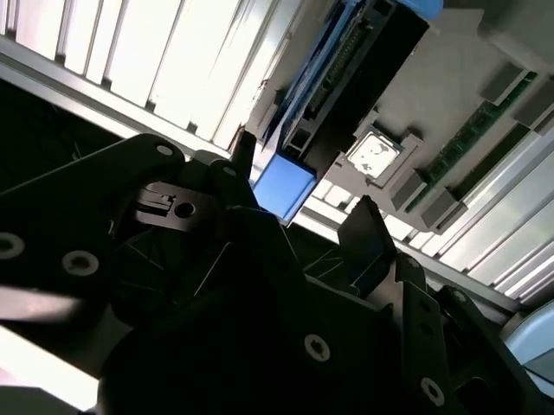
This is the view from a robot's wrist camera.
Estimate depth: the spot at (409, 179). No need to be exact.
30 cm
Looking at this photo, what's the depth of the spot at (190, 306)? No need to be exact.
7 cm
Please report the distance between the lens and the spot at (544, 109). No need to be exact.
25 cm
